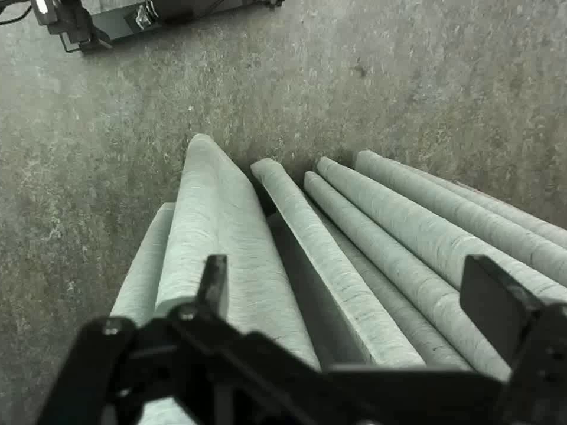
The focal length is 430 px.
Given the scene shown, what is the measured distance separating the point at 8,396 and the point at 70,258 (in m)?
0.562

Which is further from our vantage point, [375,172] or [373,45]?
[373,45]

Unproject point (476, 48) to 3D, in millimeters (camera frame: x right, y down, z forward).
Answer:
(600, -512, 1393)

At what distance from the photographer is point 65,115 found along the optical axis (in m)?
1.278

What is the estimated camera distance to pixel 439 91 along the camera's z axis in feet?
4.638

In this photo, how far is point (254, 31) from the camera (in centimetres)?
129.6

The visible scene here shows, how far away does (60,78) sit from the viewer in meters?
1.250

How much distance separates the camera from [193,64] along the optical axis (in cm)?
129.5

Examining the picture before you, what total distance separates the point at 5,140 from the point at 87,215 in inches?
12.80

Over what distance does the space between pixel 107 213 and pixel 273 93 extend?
0.652 meters

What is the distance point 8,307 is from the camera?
4.530ft

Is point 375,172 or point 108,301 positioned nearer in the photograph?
point 375,172

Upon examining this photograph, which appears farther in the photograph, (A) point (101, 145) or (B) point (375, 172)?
(A) point (101, 145)

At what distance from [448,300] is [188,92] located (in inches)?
41.12

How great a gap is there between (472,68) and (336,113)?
1.479ft

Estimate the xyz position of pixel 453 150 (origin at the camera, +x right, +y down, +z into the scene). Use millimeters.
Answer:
(561, -206, 1470)

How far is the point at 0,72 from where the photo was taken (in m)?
1.220

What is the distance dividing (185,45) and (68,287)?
0.866 meters

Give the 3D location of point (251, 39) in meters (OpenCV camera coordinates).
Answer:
(-0.096, -0.520, 1.301)

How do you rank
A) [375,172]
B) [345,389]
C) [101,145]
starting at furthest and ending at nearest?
[101,145] > [375,172] > [345,389]

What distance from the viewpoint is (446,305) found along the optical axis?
51.2 centimetres

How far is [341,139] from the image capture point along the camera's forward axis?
141.5cm

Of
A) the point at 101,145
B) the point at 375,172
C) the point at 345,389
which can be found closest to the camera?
the point at 345,389
